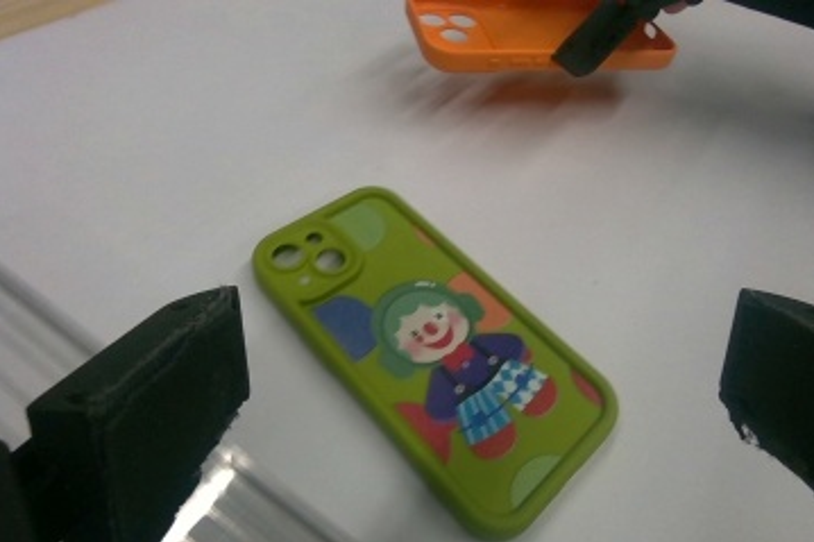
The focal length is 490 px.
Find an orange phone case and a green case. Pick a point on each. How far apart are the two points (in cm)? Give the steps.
Orange phone case: pixel (477, 35), depth ≈ 28.7 cm
Green case: pixel (484, 397), depth ≈ 18.1 cm
Difference in the image plane ≈ 18.5 cm
Depth difference = 28.7 − 18.1 = 10.6 cm
Straight-line distance = √(difference in the image plane² + depth difference²) = √(18.5² + 10.6²) = 21.3 cm
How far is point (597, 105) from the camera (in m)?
0.332
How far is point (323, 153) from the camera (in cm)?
26.8
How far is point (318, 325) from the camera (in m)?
0.191
